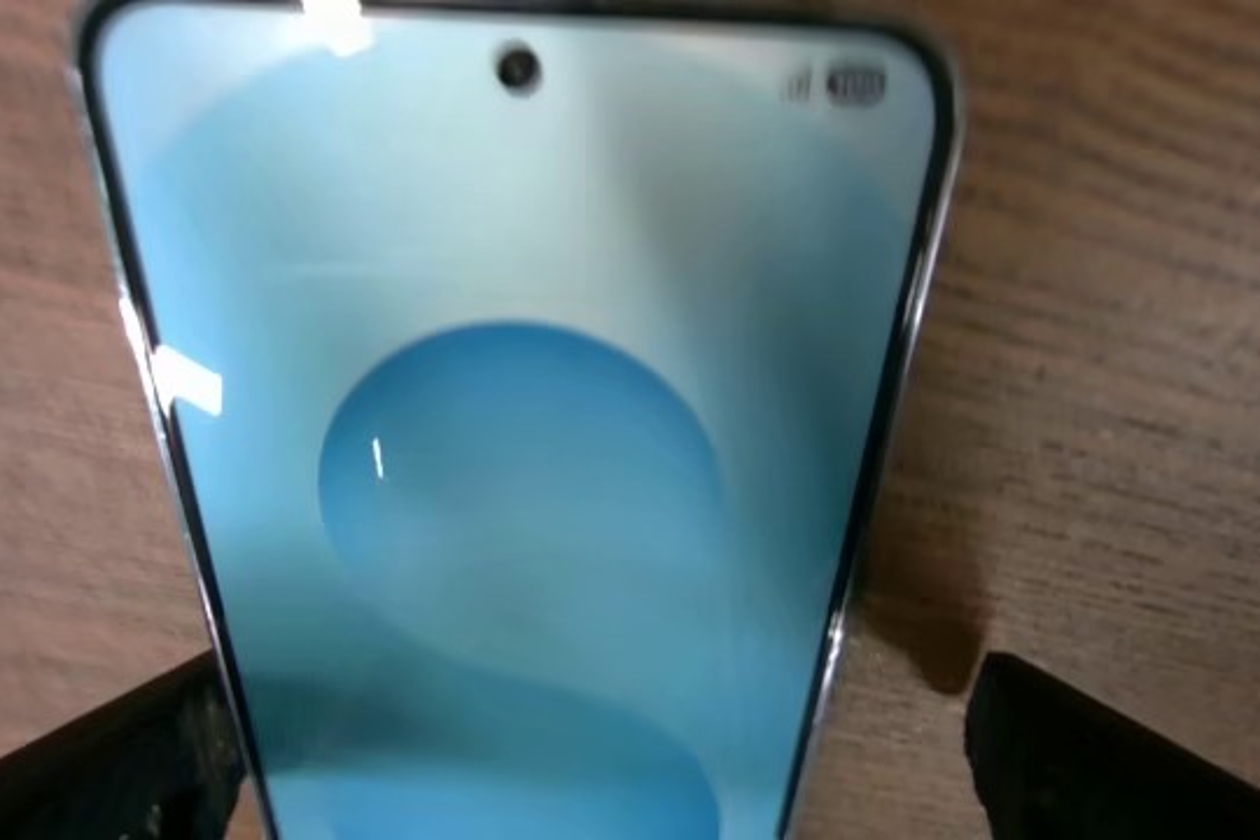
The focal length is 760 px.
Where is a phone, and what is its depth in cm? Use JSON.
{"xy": [526, 241], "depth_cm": 6.9}
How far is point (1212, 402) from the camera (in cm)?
8.3
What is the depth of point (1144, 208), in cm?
7.3
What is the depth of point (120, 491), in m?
0.085
